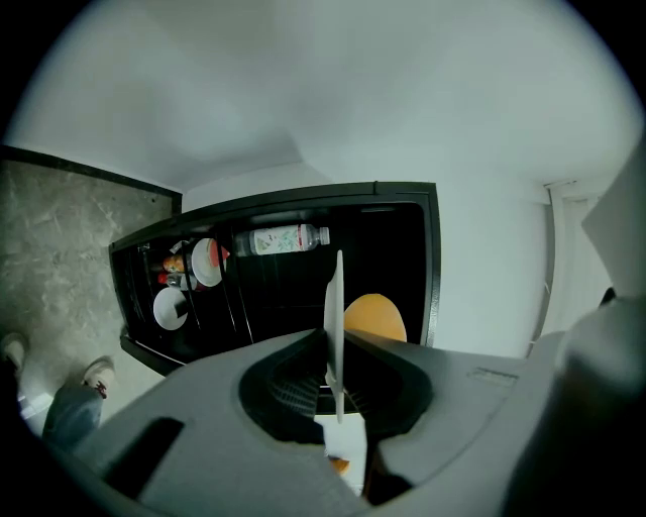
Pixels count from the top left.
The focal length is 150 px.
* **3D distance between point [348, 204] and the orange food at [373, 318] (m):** 0.163
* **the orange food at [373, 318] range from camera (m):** 0.131
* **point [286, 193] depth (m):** 0.216
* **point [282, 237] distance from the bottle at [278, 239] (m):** 0.010
